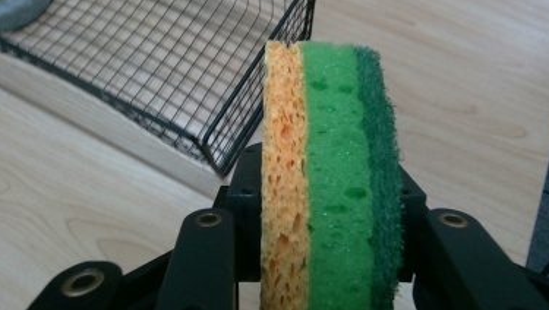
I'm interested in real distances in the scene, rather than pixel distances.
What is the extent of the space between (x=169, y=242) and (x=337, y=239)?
0.611 feet

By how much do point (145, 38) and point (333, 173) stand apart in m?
0.264

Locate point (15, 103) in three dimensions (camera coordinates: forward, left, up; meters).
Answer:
(0.260, 0.208, 0.042)

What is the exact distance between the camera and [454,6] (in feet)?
0.936

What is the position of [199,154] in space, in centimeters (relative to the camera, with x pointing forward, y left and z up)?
(24.2, 5.6, 0.1)

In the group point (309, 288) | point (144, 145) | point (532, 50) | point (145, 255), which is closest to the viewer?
point (309, 288)

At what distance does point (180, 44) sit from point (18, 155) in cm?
15.1

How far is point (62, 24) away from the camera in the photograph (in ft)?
0.923

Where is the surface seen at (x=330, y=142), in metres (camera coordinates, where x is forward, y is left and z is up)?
(0.068, -0.012, 0.003)

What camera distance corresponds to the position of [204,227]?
2.83 inches

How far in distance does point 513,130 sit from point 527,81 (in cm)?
5.3

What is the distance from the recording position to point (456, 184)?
231 mm

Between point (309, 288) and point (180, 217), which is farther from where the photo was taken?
point (180, 217)

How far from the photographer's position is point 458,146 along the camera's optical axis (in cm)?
24.0

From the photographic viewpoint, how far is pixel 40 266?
0.720 ft

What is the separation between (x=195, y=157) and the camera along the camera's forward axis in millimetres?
242

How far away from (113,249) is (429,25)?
31.4cm

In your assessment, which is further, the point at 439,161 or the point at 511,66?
the point at 511,66

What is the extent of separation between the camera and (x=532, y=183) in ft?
0.754

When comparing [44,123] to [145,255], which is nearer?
[145,255]

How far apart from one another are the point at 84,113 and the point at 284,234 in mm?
249

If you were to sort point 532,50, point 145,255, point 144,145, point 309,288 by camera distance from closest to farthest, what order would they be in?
point 309,288
point 145,255
point 144,145
point 532,50

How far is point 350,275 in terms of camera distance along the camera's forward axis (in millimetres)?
62
